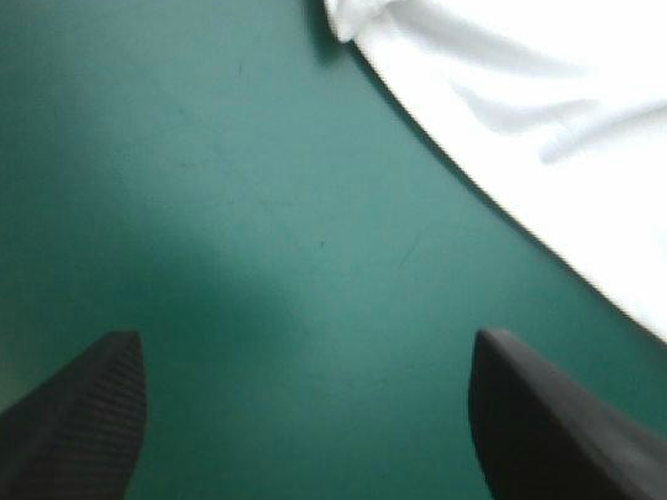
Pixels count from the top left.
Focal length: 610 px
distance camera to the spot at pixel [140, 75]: 25.4 cm
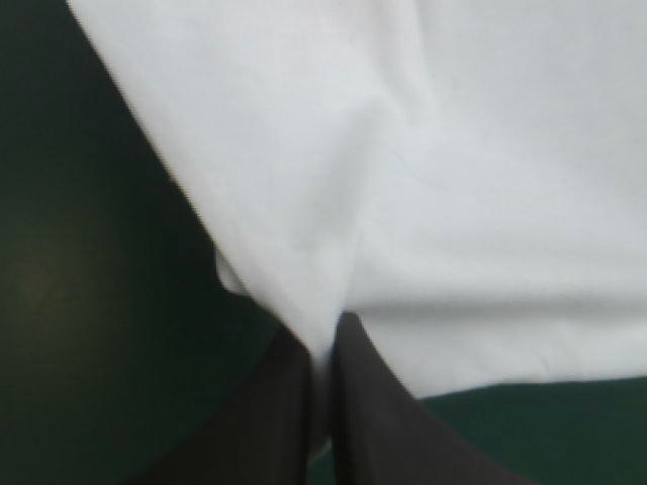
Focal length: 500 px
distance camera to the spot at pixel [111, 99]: 19.4 cm
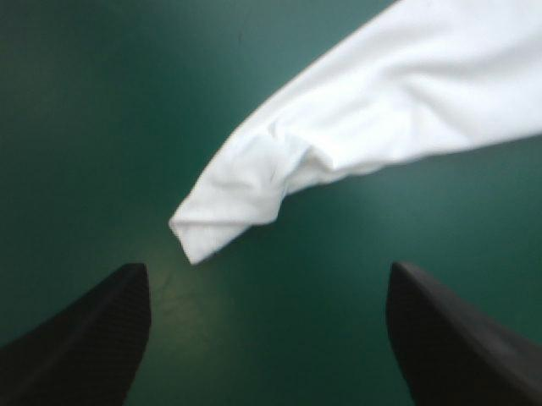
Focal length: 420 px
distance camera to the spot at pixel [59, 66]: 27.5 cm
